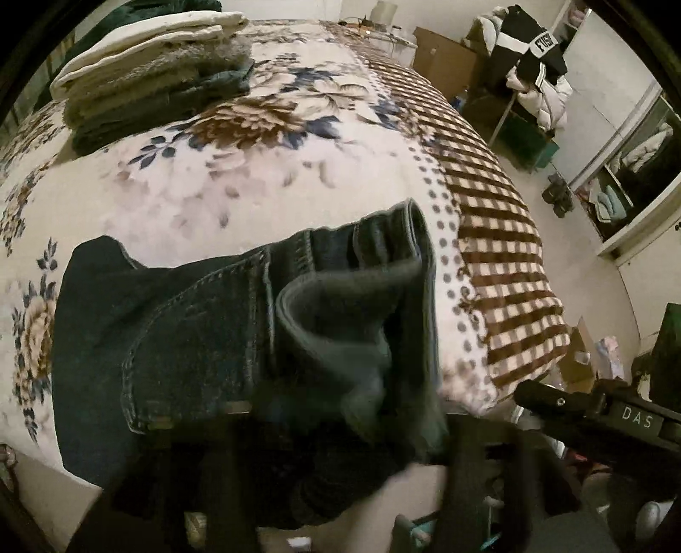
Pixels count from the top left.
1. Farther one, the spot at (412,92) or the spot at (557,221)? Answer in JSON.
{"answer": "spot at (557,221)"}
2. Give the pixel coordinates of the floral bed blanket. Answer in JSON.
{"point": [264, 179]}
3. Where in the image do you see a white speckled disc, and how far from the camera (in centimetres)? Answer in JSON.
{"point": null, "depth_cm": null}
